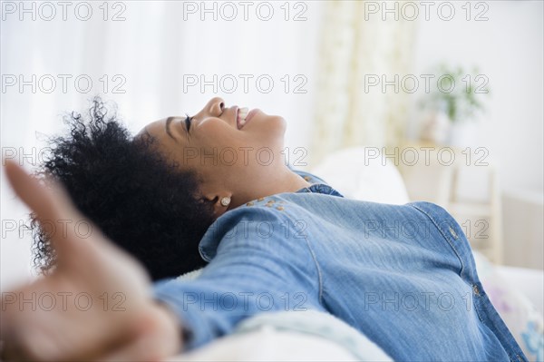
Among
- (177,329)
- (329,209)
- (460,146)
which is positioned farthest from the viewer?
(460,146)

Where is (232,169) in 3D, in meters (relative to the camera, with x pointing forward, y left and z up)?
(1.12, 0.08, 0.02)

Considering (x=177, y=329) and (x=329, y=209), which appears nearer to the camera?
(x=177, y=329)

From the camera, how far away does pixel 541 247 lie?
10.5 ft

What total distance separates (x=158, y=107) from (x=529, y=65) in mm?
2538

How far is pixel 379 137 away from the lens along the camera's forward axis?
3877mm

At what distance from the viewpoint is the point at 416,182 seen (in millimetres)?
3975

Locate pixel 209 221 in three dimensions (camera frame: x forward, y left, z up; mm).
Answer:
(1034, 110, -73)

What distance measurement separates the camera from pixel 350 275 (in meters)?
0.81

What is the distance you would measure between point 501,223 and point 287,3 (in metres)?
2.02

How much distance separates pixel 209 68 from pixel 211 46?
122 millimetres

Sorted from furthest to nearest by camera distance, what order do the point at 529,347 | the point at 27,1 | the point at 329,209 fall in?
the point at 27,1, the point at 529,347, the point at 329,209

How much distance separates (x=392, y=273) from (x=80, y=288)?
60 cm

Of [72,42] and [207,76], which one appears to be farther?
[207,76]

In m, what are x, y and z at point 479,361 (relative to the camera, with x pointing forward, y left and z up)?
(0.95, -0.34, -0.29)

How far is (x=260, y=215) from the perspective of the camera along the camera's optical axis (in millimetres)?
838

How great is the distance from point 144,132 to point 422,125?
294 cm

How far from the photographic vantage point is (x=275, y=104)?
355 centimetres

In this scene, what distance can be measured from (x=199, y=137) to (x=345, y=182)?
0.64 meters

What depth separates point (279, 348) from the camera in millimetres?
515

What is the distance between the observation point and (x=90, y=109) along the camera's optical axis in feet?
3.73

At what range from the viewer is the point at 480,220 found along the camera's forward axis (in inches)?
157
